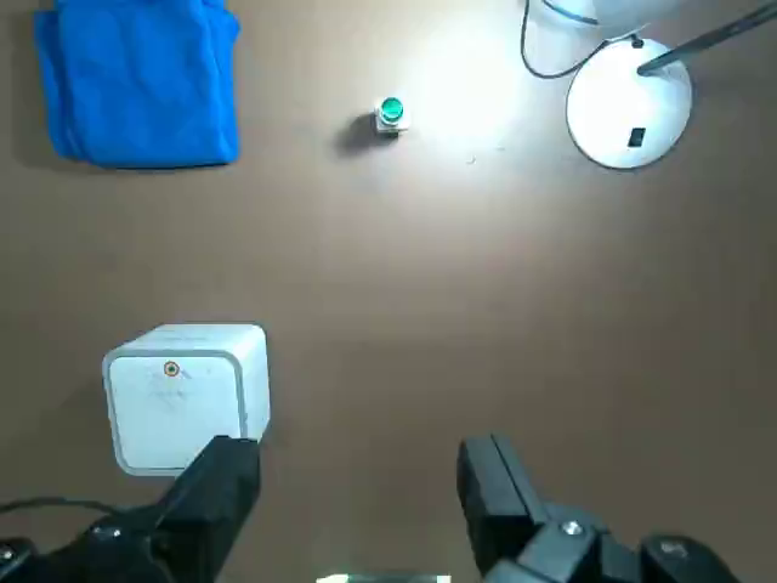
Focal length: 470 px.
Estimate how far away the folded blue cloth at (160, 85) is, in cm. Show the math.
Real size ≈ 21.1 cm
Edges: (43, 85), (233, 85)
Size in the image = 233 - 43 = 190 px
Distance = focal length × real size / size in the image = 470 × 21.1 / 190 = 52.2 cm
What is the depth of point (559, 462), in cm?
64.5
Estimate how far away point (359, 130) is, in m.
0.549
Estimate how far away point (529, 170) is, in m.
0.558
